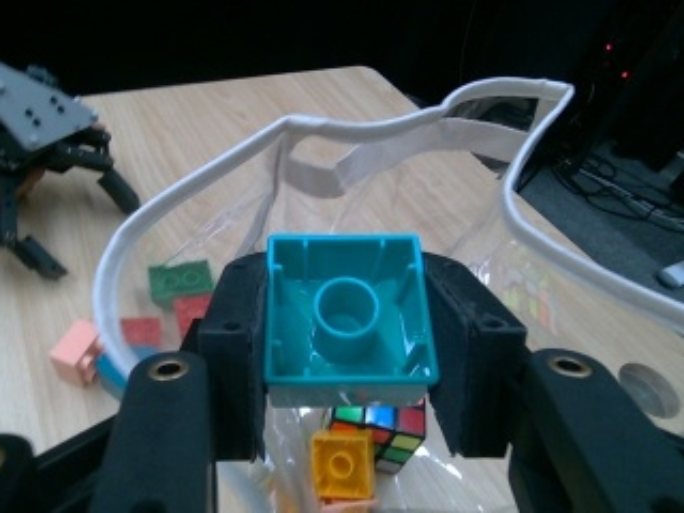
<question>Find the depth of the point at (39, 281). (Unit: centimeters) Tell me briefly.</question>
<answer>The point at (39, 281) has a depth from the camera of 34.2 centimeters.</answer>
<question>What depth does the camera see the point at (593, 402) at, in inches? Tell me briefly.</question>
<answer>Along the camera's viewing axis, the point at (593, 402) is 2.4 inches out.</answer>
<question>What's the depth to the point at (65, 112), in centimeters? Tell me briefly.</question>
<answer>Relative to the camera, the point at (65, 112) sits at a depth of 30.6 centimeters.</answer>
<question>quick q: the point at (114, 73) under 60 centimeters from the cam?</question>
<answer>Nope.</answer>
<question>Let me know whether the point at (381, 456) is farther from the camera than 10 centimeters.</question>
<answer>Yep.</answer>
